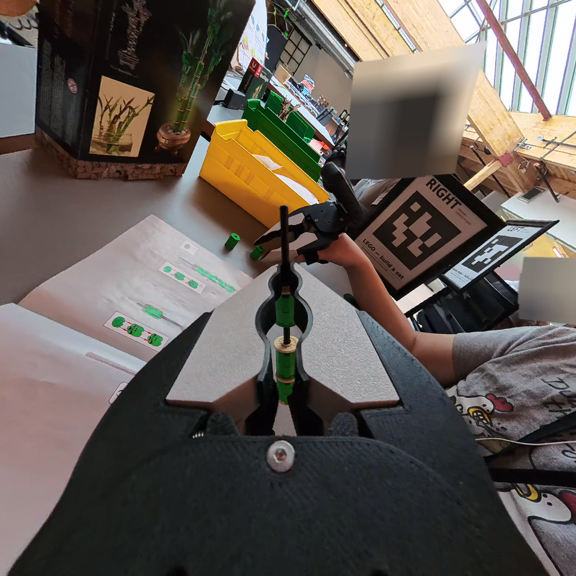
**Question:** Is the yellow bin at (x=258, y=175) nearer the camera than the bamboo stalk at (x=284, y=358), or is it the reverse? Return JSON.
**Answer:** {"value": "bamboo stalk"}

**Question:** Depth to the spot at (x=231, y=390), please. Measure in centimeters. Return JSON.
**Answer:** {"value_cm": 7}

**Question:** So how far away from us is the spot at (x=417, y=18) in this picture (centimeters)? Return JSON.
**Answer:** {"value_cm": 433}

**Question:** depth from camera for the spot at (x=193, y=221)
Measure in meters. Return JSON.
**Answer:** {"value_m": 0.38}

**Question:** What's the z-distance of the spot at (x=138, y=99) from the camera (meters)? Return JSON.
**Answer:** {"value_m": 0.28}

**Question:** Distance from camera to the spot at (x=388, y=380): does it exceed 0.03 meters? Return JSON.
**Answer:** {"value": true}

